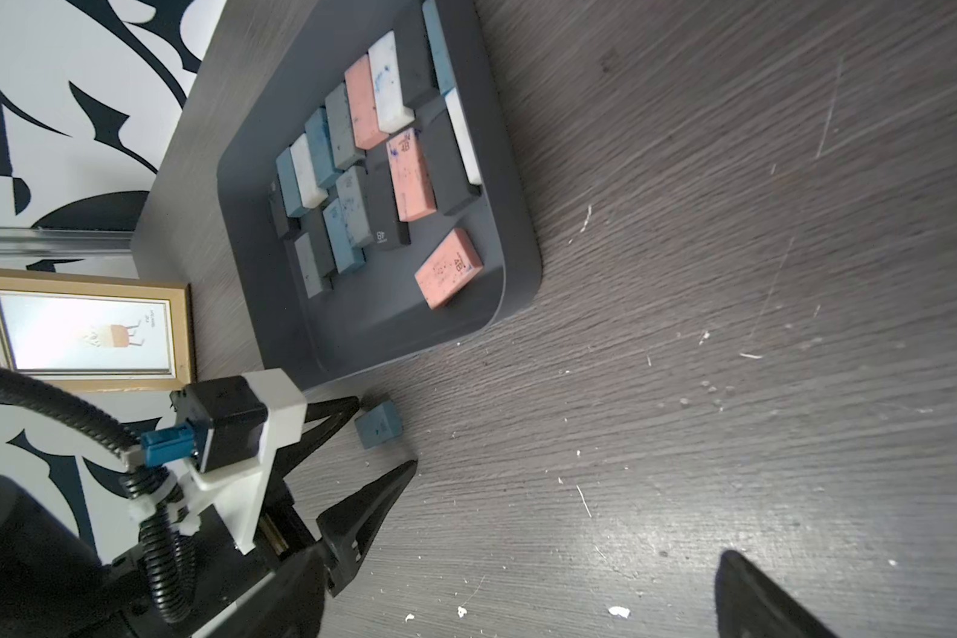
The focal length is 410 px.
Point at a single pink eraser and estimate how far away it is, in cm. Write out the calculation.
Location: (448, 267)
Opposite edges: (433, 252), (463, 287)
Size in pixels = √((463 - 433)² + (287 - 252)²) = 46 px
True size ≈ 2.9 cm
Distance = focal length · true size / size in pixels = 410 · 2.9 / 46 = 25.8 cm
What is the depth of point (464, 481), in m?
0.276
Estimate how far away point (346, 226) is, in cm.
28.8
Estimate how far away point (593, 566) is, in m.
0.223
